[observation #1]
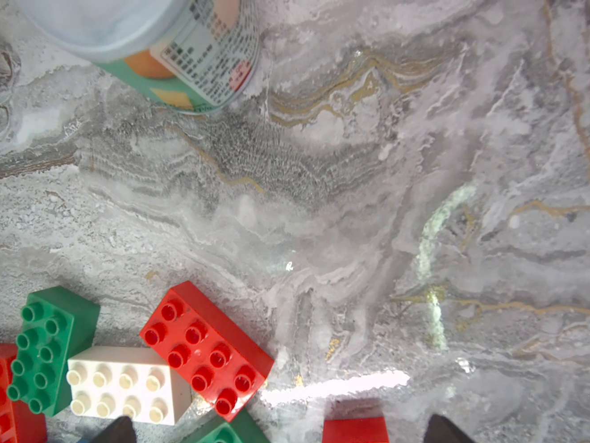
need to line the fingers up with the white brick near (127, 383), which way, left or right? left
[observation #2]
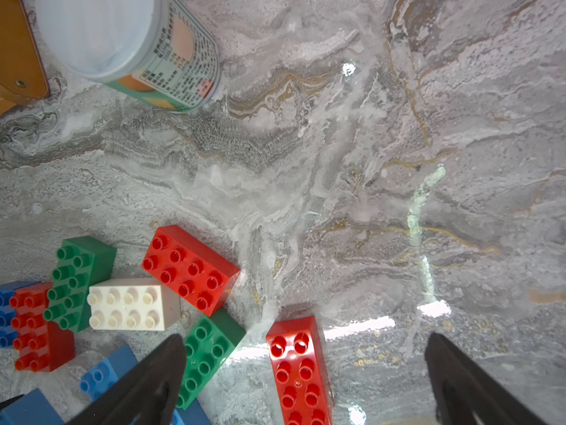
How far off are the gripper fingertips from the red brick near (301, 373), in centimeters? 8.2 centimetres
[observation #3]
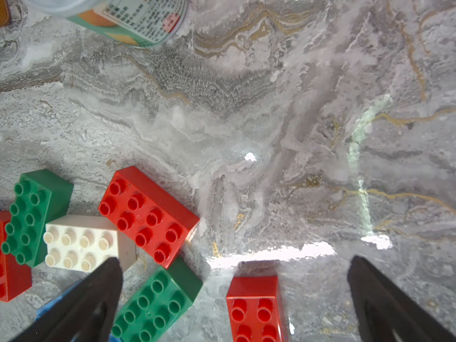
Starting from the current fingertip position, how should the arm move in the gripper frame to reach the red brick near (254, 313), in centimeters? right by 1.3 centimetres; down by 6.6 centimetres; forward by 2.1 centimetres
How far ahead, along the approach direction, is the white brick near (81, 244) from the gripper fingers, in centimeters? 5.4 centimetres
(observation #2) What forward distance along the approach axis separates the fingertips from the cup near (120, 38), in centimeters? 8.0 centimetres
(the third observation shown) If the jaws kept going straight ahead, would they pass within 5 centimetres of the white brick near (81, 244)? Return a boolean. false
